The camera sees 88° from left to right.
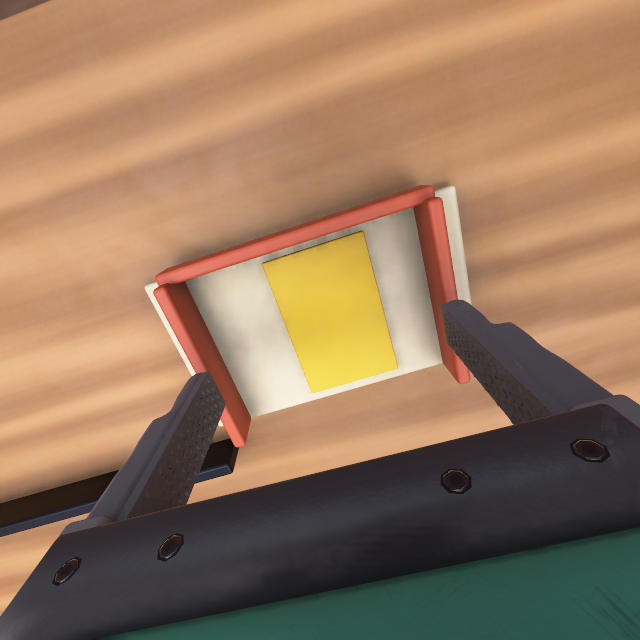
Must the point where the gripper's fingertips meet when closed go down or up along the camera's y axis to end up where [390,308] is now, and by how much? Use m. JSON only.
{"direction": "up", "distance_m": 0.023}

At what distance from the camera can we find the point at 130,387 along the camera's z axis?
20.6 cm

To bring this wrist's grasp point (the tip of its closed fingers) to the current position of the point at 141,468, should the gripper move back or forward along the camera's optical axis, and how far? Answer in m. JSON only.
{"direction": "back", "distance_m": 0.051}

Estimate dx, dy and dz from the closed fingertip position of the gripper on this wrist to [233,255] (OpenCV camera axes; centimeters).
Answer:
(-4.4, -4.7, 0.5)

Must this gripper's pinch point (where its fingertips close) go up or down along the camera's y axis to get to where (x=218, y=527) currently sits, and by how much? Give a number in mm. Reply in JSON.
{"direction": "down", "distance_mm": 20}

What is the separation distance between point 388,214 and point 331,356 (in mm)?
85

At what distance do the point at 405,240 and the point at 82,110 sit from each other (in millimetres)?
163

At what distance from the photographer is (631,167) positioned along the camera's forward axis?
0.171 meters

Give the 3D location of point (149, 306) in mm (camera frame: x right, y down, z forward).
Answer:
(-96, -8, 187)

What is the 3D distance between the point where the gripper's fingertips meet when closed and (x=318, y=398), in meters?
0.066

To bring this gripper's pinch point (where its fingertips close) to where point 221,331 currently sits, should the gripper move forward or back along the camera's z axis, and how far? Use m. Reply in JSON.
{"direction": "forward", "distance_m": 0.037}

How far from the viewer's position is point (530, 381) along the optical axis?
3.39 inches

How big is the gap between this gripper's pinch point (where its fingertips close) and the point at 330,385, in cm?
5.5

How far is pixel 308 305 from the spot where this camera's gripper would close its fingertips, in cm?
4.0

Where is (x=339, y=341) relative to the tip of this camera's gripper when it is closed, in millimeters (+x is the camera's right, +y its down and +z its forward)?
(8, -4, 39)

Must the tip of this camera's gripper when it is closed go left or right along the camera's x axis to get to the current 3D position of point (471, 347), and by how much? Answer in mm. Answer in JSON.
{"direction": "right", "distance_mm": 50}

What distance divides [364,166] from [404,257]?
0.050 m

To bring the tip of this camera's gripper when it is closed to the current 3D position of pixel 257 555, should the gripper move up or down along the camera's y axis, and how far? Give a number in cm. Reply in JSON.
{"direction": "down", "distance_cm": 2.0}

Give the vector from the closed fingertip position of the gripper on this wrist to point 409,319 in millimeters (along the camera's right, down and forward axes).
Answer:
(48, -17, 39)

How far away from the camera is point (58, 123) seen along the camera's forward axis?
152mm
